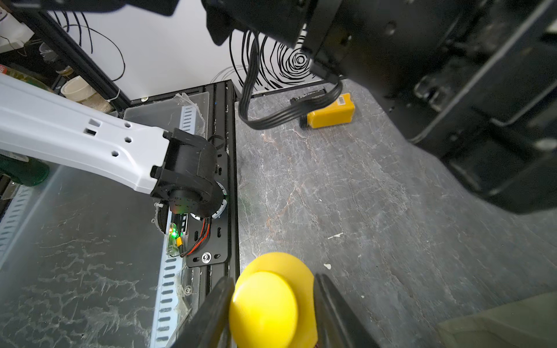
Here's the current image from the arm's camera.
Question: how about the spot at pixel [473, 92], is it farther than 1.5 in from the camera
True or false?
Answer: True

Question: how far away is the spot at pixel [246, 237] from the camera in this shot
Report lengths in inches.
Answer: Approx. 13 in

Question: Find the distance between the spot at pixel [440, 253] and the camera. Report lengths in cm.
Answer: Approx. 28 cm

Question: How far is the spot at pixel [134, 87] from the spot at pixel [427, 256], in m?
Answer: Approx. 0.70 m

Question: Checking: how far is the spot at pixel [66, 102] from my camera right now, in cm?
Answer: Approx. 18 cm

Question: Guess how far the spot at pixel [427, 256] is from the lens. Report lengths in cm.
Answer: Approx. 28 cm

